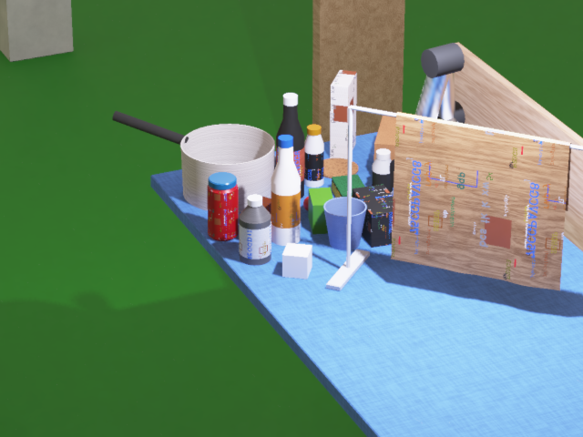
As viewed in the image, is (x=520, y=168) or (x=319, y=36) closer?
(x=520, y=168)

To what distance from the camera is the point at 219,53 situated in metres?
7.628

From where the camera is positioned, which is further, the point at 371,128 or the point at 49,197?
the point at 49,197

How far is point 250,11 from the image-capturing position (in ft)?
26.095

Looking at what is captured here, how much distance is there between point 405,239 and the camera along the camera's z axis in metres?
4.481

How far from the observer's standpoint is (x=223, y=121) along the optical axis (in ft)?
23.458

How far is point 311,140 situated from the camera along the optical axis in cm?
487.8

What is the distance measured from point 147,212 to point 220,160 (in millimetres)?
1654

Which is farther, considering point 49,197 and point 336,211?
point 49,197

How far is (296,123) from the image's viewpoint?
480.3 cm

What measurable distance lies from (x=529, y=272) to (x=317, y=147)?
0.678 metres

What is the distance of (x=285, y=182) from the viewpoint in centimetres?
462.1

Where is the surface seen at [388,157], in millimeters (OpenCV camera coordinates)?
(205, -130, 4836)

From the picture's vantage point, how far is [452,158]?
4368mm

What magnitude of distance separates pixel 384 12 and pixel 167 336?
104.3 centimetres

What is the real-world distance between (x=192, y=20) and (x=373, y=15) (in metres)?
1.870

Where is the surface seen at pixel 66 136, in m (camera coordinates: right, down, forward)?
(-0.695, -0.254, 7.054)
